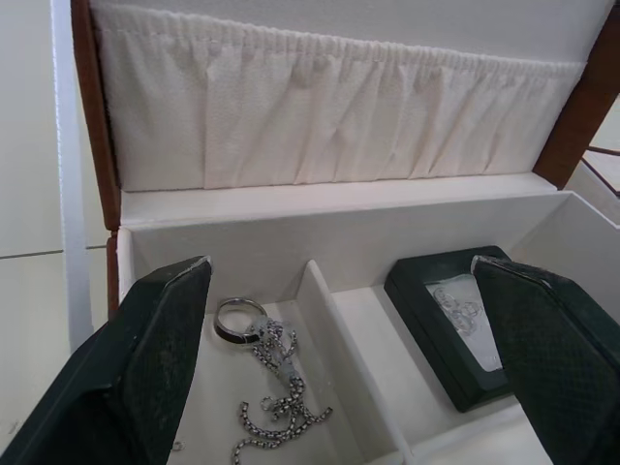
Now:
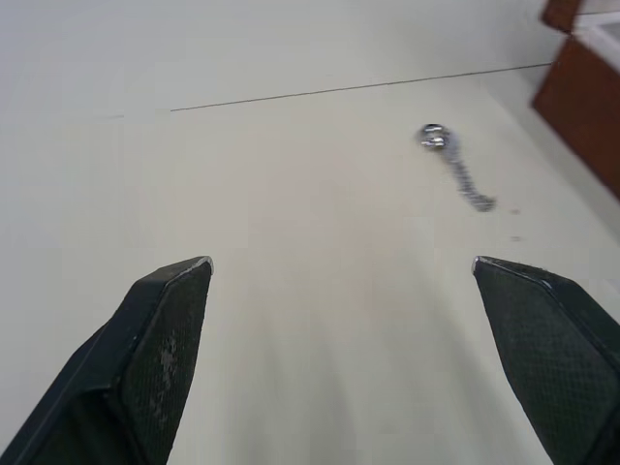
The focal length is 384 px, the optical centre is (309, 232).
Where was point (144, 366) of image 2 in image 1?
on the gripper
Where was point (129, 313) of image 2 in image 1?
on the gripper
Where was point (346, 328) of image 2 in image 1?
out of view
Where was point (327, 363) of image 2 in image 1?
out of view
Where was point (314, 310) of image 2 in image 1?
out of view
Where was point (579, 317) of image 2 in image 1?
on the gripper
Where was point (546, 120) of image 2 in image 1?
hidden
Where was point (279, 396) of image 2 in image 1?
out of view
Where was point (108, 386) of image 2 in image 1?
on the gripper
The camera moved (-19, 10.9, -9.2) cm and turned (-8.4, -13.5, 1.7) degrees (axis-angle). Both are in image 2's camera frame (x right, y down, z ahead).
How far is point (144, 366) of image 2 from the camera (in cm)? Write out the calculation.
Match in image 1: it moves with the camera, so can't triangulate
Depth: about 6.2 cm
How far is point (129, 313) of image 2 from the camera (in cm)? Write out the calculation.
Match in image 1: it moves with the camera, so can't triangulate
Depth: about 6.6 cm
